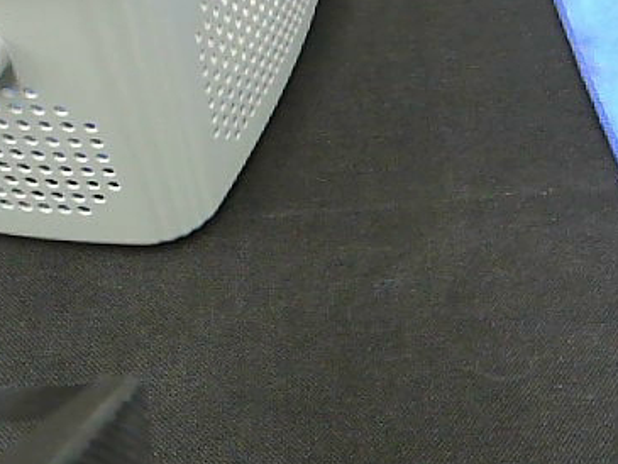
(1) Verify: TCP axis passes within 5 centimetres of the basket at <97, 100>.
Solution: No.
